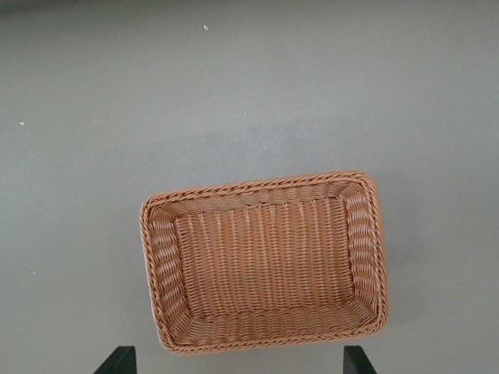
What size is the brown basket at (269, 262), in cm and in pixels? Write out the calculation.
Physical size ≈ 33.9 cm
Opposite edges: (147, 276), (382, 251)
Size in pixels = √((382 - 147)² + (276 - 251)²) = 236 px
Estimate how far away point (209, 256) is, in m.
0.568
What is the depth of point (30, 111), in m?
0.564
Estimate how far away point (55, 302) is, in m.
0.587
